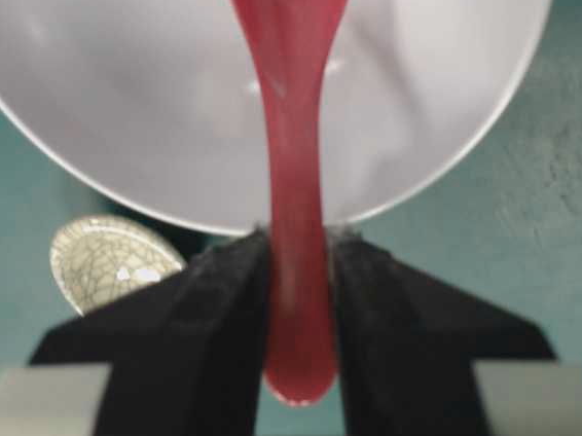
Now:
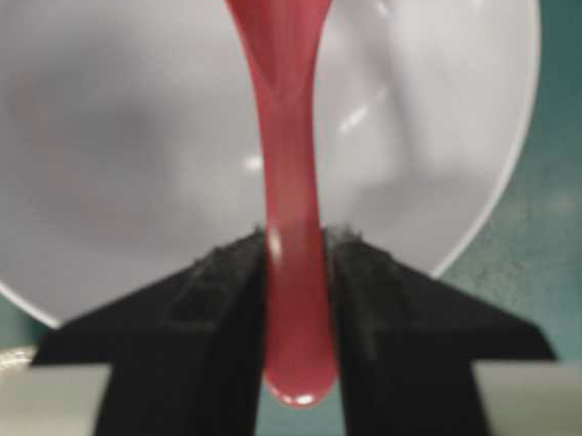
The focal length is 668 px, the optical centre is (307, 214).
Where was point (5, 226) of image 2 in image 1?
[57, 98]
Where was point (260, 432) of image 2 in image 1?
hidden
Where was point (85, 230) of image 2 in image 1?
[138, 102]
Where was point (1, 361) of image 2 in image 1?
[76, 230]
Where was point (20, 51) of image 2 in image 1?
out of view
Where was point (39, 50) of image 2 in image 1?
out of view
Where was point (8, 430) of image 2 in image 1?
on the gripper
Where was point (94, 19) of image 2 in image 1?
out of view
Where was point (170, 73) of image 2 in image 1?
out of view
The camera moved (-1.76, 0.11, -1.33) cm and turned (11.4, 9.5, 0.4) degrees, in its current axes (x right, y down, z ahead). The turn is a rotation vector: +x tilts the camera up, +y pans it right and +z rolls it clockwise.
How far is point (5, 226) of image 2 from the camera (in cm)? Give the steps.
In image 1: (57, 98)
Lens distortion: small
Corrected for the turn = (57, 98) rotated by (-11.4, -9.5, -0.4) degrees = (-75, 231)
Shift in x = -75 - 5 = -80 px
Pixels from centre = -75 - 307 = -382 px
Depth = (focal length * move right - pixels from centre * move ahead) / shift = (668 * (-1.76) - (-382) * (-1.33)) / (-80) = (-1175.68 - 508.06) / (-80) = -1683.74 / (-80) = 21.0 cm
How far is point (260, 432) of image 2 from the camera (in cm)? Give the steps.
In image 1: hidden, so can't triangulate
Depth: about 29.9 cm
